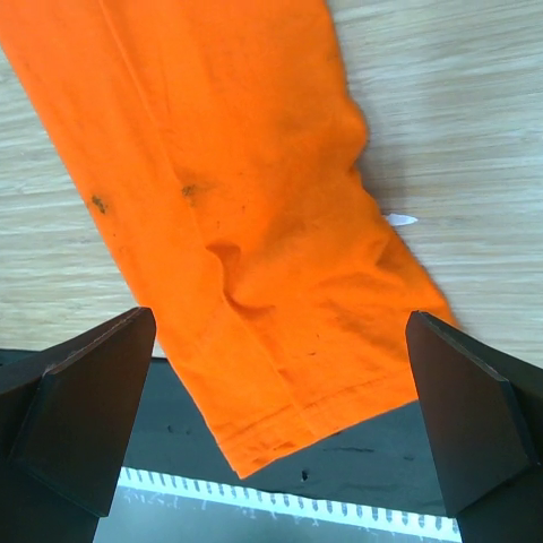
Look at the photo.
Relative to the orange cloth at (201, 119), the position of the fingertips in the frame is lower.
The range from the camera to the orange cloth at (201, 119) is 25.1 centimeters.
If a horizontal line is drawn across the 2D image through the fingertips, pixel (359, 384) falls below it.
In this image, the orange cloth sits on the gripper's left.
